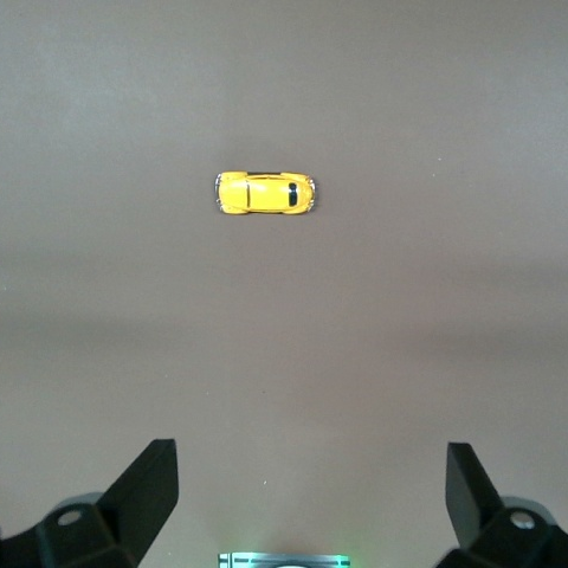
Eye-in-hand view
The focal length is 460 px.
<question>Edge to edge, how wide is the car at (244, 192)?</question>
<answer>4.6 cm.</answer>
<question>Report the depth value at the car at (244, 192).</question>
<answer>50.5 cm.</answer>
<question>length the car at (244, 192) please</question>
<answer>10.8 cm.</answer>
